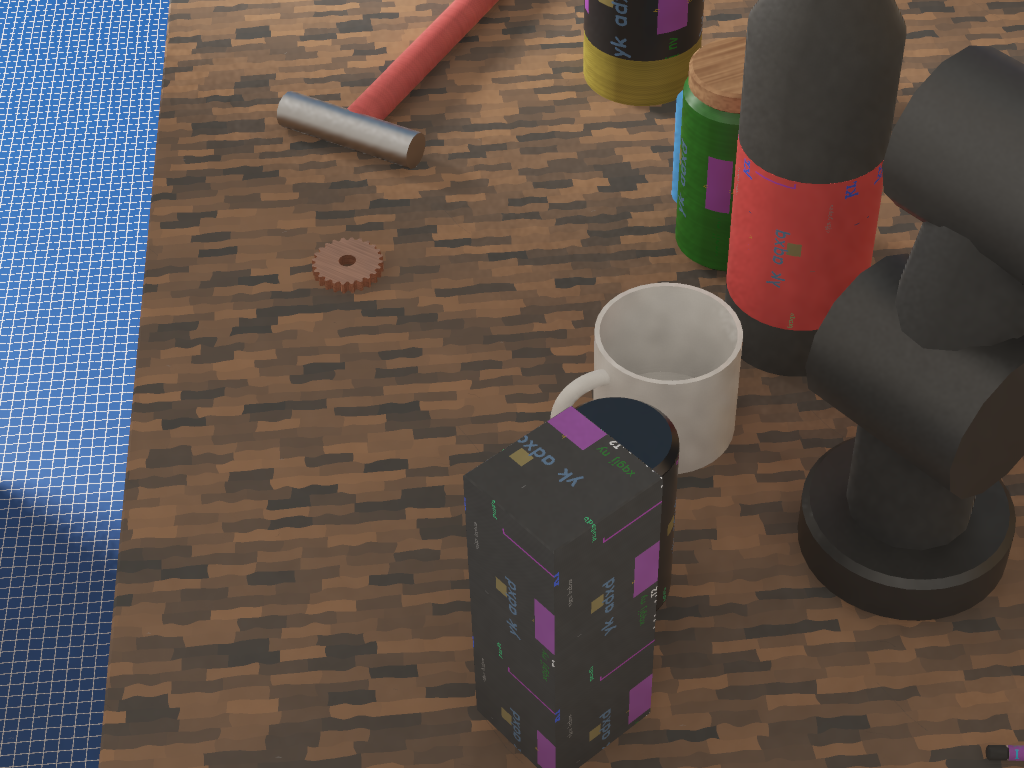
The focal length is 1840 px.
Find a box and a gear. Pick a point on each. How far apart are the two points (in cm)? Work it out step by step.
Box: pixel (563, 589), depth ≈ 84.3 cm
Gear: pixel (347, 275), depth ≈ 122.5 cm
Offset across the image ≈ 21.3 cm
Depth offset = 122.5 - 84.3 = 38.2 cm
Total distance = √(offset across the image² + depth offset²) = √(21.3² + 38.2²) = 43.7 cm
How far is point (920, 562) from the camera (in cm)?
100.7
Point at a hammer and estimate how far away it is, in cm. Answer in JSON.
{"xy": [384, 95], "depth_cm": 134.2}
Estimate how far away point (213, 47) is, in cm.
142.9
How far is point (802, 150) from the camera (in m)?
1.04
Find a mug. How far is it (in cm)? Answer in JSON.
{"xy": [669, 351], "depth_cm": 114.7}
